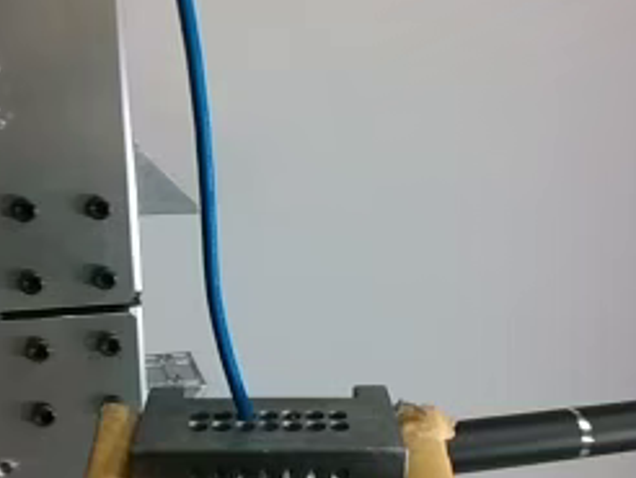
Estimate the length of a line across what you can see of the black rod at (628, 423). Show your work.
True size ≈ 2.9 cm
Edge pixels: (625, 401), (632, 449)
Apparent size = sqrt((632 - 625)^2 + (449 - 401)^2) = 49 px
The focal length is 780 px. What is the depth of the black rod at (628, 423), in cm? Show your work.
Distance from the camera = focal length * true size / apparent size = 780 * 2.9 / 49 = 46.2 cm
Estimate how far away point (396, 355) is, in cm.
49.0
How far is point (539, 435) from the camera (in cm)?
45.7
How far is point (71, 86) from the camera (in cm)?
31.2
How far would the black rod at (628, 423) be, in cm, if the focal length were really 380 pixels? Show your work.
Distance from the camera = focal length * true size / apparent size = 380 * 2.9 / 49 = 22.5 cm
